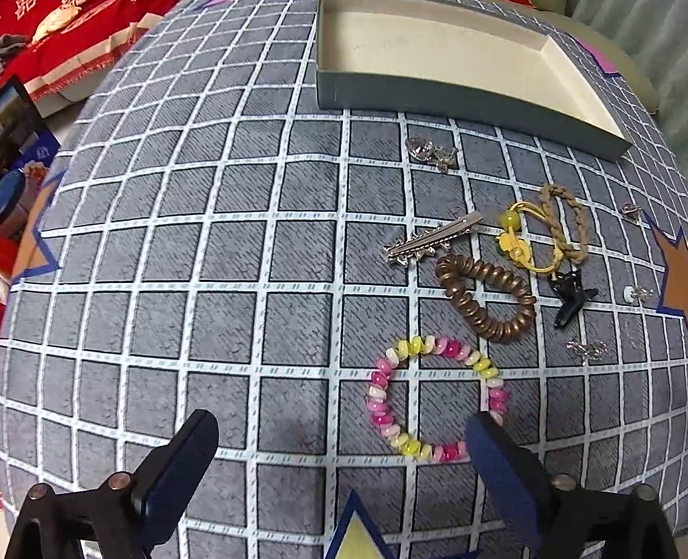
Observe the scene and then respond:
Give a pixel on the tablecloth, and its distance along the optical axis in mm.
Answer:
(241, 287), 168 mm

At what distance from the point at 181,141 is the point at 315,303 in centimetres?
16.2

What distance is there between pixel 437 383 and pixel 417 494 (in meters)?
0.059

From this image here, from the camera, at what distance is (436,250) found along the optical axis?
180 mm

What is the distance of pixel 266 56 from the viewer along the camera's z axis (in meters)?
0.249

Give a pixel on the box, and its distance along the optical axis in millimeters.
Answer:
(443, 89), 195 millimeters

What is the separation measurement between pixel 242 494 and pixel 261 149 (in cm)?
20.7

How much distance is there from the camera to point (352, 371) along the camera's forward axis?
15.6cm

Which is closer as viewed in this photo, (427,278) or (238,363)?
(238,363)

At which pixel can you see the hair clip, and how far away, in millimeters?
(434, 239), 181 millimeters

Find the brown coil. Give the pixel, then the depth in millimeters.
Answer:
(487, 299), 171 millimeters

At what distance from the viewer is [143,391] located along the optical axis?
144 mm

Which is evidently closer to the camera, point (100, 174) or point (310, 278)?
point (310, 278)

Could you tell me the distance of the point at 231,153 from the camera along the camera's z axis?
0.202 meters

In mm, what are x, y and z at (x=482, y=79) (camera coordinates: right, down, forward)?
(133, -201, 256)

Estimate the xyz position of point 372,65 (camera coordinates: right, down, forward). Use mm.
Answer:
(25, -190, 243)

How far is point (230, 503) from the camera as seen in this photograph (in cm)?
12.7

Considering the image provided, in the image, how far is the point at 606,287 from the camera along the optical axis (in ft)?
0.599

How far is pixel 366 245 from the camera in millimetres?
181

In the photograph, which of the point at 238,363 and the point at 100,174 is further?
the point at 100,174

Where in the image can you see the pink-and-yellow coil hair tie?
(434, 399)

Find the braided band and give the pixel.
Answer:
[566,223]

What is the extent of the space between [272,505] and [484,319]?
146mm
